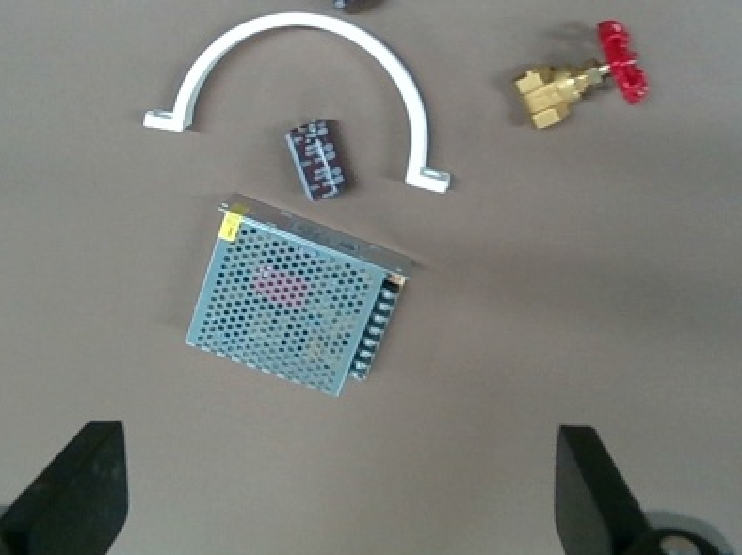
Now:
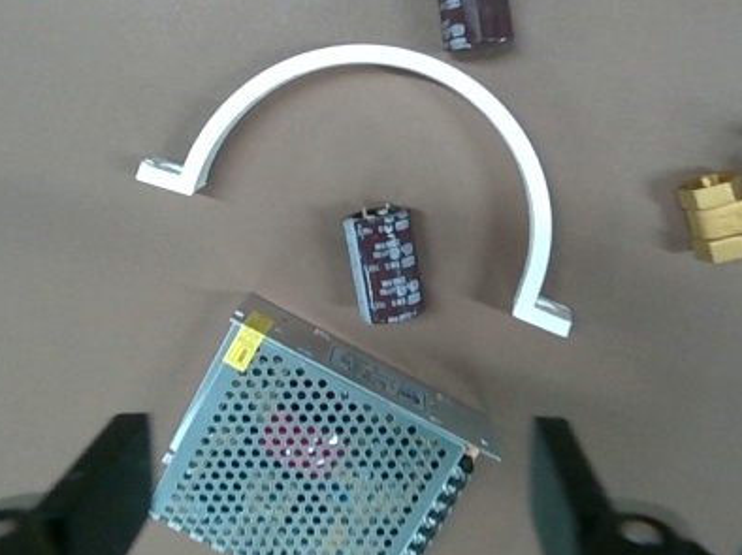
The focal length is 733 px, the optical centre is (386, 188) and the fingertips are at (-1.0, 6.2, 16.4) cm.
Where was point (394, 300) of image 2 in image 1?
[324, 182]
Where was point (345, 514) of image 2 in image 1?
[320, 333]
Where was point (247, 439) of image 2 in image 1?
[243, 286]
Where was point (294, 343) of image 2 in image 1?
[264, 219]
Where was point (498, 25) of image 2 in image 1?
out of view
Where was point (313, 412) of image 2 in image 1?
[282, 263]
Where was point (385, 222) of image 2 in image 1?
[310, 131]
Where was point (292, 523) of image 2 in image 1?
[287, 344]
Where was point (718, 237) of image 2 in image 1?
[537, 111]
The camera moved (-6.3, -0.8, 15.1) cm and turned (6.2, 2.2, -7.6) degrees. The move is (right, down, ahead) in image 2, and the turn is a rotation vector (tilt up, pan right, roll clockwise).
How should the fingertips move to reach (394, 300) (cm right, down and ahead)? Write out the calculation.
In image 1: (324, 182)
Lens distortion: small
With the camera's turn undone = (324, 182) rotated by (-6.2, -2.2, 7.6) degrees = (291, 251)
Disparity in x = 291 − 394 = -103 px
Pixels from centre = 291 − 386 = -95 px
Depth = (focal length × move right − pixels from centre × move ahead) / disparity = (733 × (-6.3) − (-95) × 15.1) / (-103) = (-4617.9 − (-1434.5)) / (-103) = -3183.4 / (-103) = 30.9 cm
Right of the camera = (x − centre x) × depth / focal length = (394 − 386) × 30.9 / 733 = 0.3 cm
Down from the camera = (y − centre y) × depth / focal length = (300 − 188) × 30.9 / 733 = 4.7 cm
Offset = (right, down, depth) − fingertips = (0.3, 4.7, 30.9) − (-1.0, 6.2, 16.4) = (1.3, -1.5, 14.5) cm
Is that point where the fingertips would close? no
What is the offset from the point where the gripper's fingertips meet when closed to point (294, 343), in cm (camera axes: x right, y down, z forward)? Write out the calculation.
In image 1: (264, 219)
Lens distortion: small
With the camera's turn undone = (264, 219) rotated by (-6.2, -2.2, 7.6) degrees = (225, 281)
Disparity in x = 225 − 294 = -69 px
Pixels from centre = 225 − 386 = -161 px
Depth = (focal length × move right − pixels from centre × move ahead) / disparity = (733 × (-6.3) − (-161) × 15.1) / (-69) = (-4617.9 − (-2431.1)) / (-69) = -2186.8 / (-69) = 31.7 cm
Right of the camera = (x − centre x) × depth / focal length = (294 − 386) × 31.7 / 733 = -4.0 cm
Down from the camera = (y − centre y) × depth / focal length = (343 − 188) × 31.7 / 733 = 6.7 cm
Offset = (right, down, depth) − fingertips = (-4.0, 6.7, 31.7) − (-1.0, 6.2, 16.4) = (-3.0, 0.5, 15.3) cm
Is that point where the fingertips would close? no
